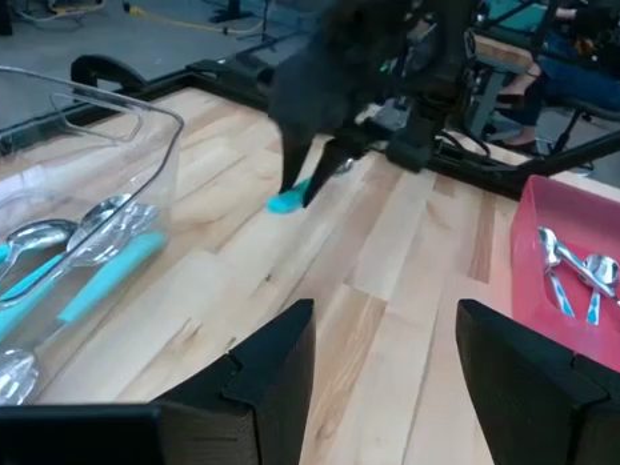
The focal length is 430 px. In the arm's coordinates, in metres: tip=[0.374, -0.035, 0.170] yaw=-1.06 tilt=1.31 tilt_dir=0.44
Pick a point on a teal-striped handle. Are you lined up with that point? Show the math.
Teal-striped handle: at (148, 241)
Going straight down, the gripper lands: below the picture
Offset right in the picture ≈ -0.144 m
Offset up in the picture ≈ 0.224 m
Picture right, in the arm's axes = (cos(yaw), sin(yaw)) = (cos(-1.06), sin(-1.06)) = (0.489, -0.872)
Picture up, in the arm's axes = (-sin(yaw), cos(yaw)) = (0.872, 0.489)
Move = offset right × picture right + offset up × picture up = -0.144 × (0.489, -0.872) + 0.224 × (0.872, 0.489) = (0.125, 0.235) m
Goal = tip + move = (0.374, -0.035) + (0.125, 0.235) = (0.499, 0.200) m
Length of the move = √(0.125² + 0.235²) = 0.266 m
Lined up (within 0.02 m)? 0.266 ≥ 0.02, so no
